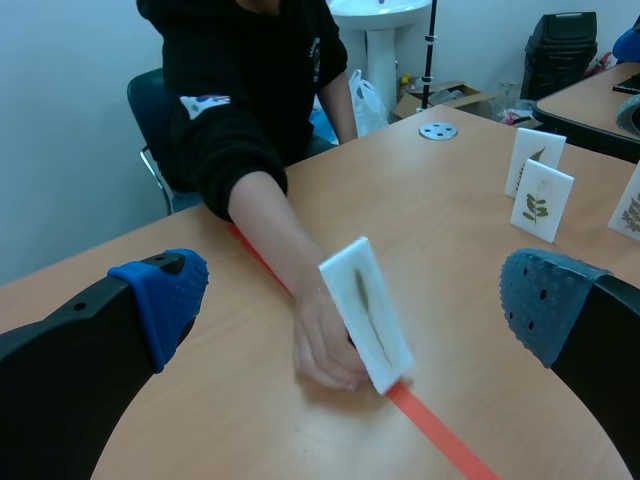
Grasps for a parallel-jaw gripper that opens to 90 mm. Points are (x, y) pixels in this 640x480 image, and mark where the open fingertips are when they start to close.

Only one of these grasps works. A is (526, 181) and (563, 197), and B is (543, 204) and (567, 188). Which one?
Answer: B

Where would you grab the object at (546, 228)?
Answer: [[512, 177], [577, 204]]

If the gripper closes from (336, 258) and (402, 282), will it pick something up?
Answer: Yes

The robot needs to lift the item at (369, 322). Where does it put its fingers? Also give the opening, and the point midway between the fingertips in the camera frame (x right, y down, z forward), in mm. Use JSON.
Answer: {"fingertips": [[311, 314], [375, 251]], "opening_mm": 86, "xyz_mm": [18, 26, 317]}

